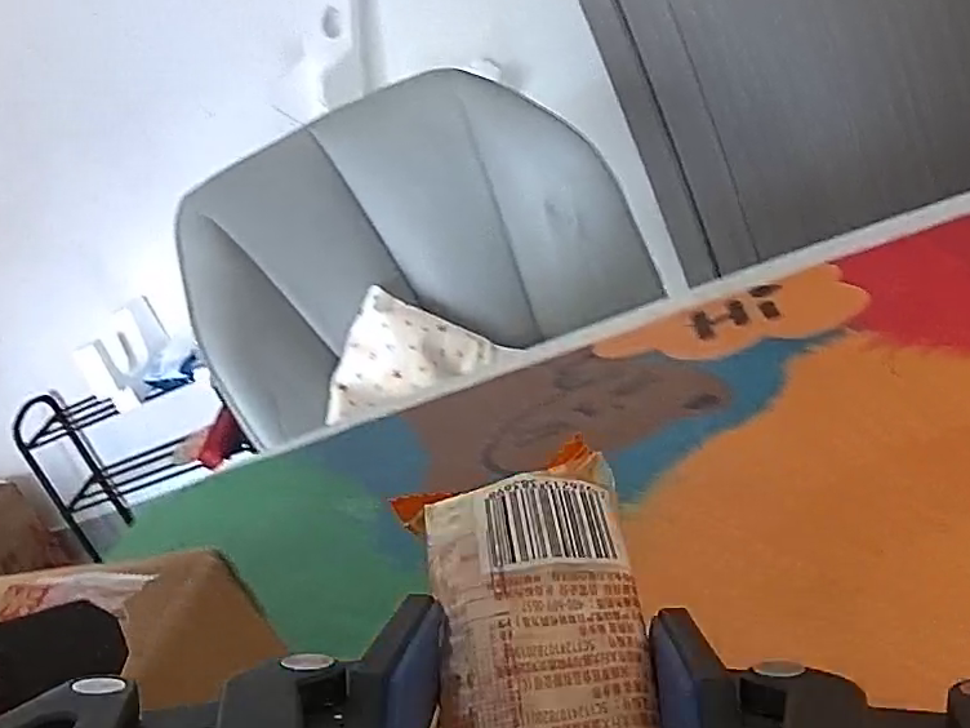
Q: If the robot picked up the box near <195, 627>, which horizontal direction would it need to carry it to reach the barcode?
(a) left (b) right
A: (b) right
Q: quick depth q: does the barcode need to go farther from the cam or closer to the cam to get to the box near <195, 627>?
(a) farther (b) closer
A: (a) farther
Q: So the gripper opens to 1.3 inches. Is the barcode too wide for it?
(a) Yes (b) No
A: (b) No
